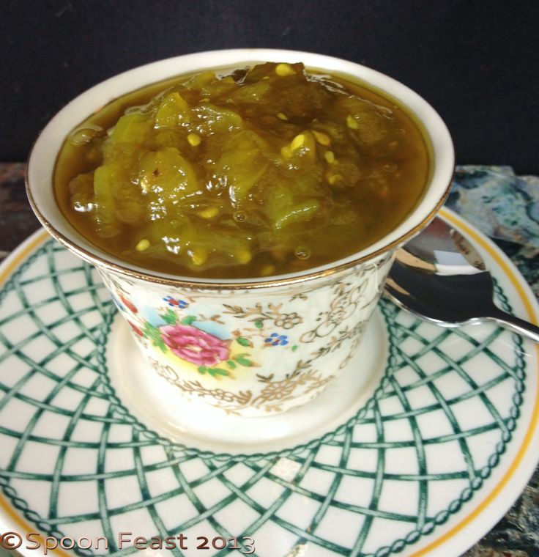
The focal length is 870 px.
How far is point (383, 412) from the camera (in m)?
0.20
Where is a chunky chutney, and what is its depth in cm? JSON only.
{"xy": [242, 171], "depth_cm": 17.8}
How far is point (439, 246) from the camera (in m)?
0.25
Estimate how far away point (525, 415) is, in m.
0.20
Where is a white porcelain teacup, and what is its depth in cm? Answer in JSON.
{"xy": [244, 316], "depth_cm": 17.6}
